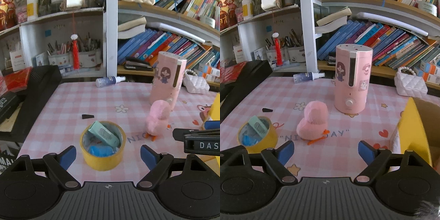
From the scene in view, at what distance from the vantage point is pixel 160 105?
24.7 cm

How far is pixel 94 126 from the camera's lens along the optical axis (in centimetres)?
23.3

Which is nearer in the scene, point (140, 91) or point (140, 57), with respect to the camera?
point (140, 91)

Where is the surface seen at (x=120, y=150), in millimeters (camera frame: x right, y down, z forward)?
(17, 67, 203)

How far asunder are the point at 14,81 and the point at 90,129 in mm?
416

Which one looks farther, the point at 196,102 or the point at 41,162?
the point at 196,102

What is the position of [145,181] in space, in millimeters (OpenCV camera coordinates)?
(20, 39, 60)

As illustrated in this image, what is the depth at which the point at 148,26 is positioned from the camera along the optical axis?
46.2 centimetres

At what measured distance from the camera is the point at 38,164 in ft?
0.258

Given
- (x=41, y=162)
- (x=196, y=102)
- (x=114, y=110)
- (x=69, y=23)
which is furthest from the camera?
(x=69, y=23)

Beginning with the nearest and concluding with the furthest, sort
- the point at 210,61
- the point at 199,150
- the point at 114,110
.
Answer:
the point at 199,150 < the point at 114,110 < the point at 210,61

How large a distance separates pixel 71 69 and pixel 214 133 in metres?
0.597

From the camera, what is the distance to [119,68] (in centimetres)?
51.9

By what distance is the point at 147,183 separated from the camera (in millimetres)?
58

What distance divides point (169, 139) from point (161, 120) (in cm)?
6.5

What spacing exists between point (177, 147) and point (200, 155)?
0.213 feet

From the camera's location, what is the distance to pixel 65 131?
0.948 ft

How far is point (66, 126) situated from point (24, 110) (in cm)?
15.1

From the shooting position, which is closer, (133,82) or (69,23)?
(133,82)

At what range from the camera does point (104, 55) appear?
19.41 inches

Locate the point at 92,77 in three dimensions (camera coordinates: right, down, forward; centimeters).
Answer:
(-8.1, -15.2, 58.0)

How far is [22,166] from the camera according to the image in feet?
0.234

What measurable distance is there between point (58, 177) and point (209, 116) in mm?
368
